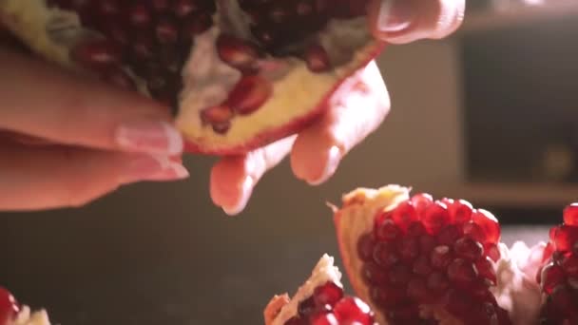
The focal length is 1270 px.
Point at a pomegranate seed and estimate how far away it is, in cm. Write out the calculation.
Location: (97, 54)
Edges: (70, 54), (121, 53)
Apparent size = sqrt((121 - 70)^2 + (54 - 53)^2) = 51 px
Physical size ≈ 1.0 cm
Depth = focal length * physical size / apparent size = 1270 * 1.0 / 51 = 24.9 cm
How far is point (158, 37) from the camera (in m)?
0.256
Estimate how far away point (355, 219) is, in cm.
32.8
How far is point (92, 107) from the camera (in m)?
0.246
